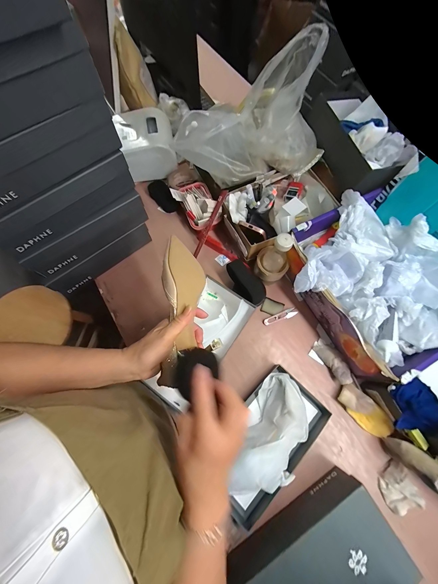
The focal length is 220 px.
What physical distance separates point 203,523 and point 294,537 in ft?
1.007

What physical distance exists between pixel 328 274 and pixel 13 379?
56.2 cm

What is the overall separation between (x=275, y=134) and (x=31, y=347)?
26.79 inches

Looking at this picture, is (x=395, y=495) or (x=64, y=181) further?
(x=395, y=495)

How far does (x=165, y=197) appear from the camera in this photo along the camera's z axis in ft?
2.433

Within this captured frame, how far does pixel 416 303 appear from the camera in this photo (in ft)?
1.610

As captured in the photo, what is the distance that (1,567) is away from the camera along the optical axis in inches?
5.31

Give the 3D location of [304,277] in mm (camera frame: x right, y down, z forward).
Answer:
(189, -31, 494)

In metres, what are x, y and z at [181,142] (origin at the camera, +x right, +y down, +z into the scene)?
(-0.101, -0.407, 0.607)

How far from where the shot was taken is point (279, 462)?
45.8 centimetres

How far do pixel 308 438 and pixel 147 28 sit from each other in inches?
57.76

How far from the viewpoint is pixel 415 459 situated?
17.80 inches

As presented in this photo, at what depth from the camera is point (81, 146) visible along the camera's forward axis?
0.402 metres

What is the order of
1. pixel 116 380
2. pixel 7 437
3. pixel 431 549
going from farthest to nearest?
pixel 431 549 > pixel 116 380 > pixel 7 437

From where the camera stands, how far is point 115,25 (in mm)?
582

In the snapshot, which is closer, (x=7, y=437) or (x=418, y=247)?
(x=7, y=437)

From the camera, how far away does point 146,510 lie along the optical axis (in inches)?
8.51

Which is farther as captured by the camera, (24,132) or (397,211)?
(397,211)

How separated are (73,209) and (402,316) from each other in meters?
0.771

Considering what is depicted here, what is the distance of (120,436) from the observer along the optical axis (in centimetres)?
24.5

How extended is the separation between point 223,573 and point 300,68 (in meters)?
0.897

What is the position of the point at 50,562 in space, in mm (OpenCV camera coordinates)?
(-115, 185, 152)

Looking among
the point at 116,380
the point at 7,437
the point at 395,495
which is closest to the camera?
the point at 7,437
